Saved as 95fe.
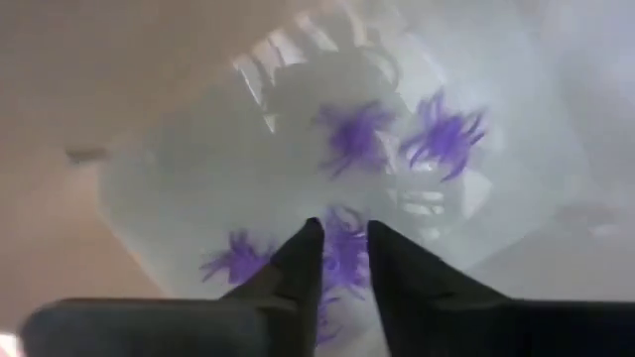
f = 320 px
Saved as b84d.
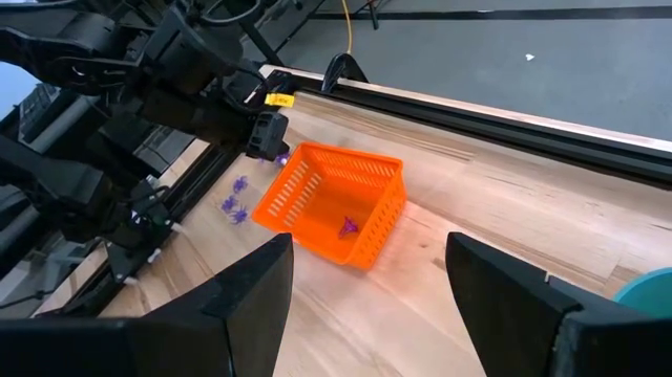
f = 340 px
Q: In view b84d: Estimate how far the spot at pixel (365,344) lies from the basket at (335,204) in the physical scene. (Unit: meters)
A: 0.164m
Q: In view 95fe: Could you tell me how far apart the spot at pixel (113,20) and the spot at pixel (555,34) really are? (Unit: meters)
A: 0.170m
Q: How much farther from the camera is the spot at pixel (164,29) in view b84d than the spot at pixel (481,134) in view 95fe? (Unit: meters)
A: 0.176m
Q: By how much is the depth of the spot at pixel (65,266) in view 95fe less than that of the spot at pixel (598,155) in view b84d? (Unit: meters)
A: 0.140m
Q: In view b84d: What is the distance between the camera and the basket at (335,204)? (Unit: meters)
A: 0.409m
